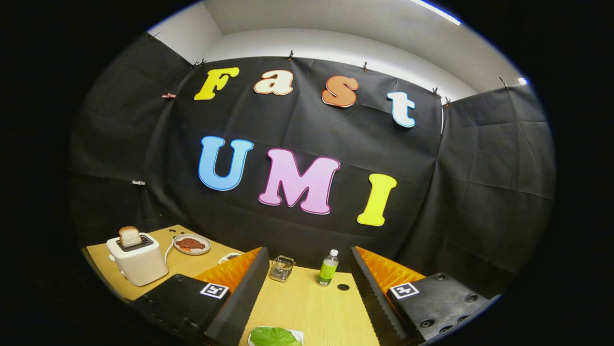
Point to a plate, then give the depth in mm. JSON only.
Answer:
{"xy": [191, 244], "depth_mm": 628}

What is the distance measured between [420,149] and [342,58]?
837 millimetres

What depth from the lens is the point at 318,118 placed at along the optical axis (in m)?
0.803

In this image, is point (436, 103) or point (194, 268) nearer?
point (194, 268)

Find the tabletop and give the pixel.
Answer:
(314, 309)

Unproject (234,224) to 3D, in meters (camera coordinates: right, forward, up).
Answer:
(-0.389, 0.807, -0.308)

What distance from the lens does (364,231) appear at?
30.55 inches

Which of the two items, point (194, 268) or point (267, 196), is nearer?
point (194, 268)

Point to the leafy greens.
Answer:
(275, 340)

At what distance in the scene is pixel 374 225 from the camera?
776 millimetres

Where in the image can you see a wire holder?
(281,268)

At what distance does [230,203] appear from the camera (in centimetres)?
81.1

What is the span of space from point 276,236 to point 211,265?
0.377 m

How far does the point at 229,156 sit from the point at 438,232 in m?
1.236

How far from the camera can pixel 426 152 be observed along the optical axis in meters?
0.779

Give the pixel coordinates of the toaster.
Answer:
(138, 260)

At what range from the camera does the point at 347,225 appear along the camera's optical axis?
780 mm

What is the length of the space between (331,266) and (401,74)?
135.7cm

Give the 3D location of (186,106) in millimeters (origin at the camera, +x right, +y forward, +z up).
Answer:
(-821, 850, 525)

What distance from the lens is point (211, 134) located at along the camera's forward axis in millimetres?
829

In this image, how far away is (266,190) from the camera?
799 millimetres

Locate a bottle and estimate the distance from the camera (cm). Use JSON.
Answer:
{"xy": [328, 268], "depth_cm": 54.8}
